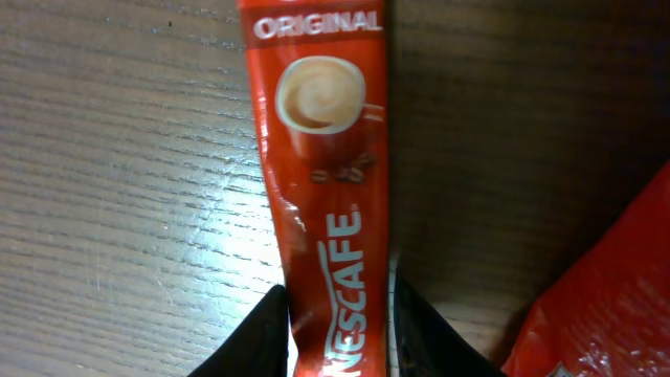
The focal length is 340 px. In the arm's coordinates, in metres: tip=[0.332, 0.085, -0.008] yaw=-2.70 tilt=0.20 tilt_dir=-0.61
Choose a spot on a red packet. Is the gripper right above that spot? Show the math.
Red packet: pixel (315, 40)
Going straight down, the gripper lands at: (331, 311)
Offset right in the image ≈ -0.002 m
Offset up in the image ≈ 0.069 m
Image right, in the arm's axes = (cos(yaw), sin(yaw)) = (cos(-2.70), sin(-2.70)) = (-0.904, -0.427)
Image up, in the arm's axes = (-sin(yaw), cos(yaw)) = (0.427, -0.904)
Move = offset right × image right + offset up × image up = -0.002 × (-0.904, -0.427) + 0.069 × (0.427, -0.904) = (0.031, -0.062) m
New position = tip + move = (0.332, 0.085) + (0.031, -0.062) = (0.363, 0.023) m
Length of the move = √(0.031² + (-0.062)²) = 0.069 m
Lined up (within 0.02 m)? 0.069 ≥ 0.02, so no
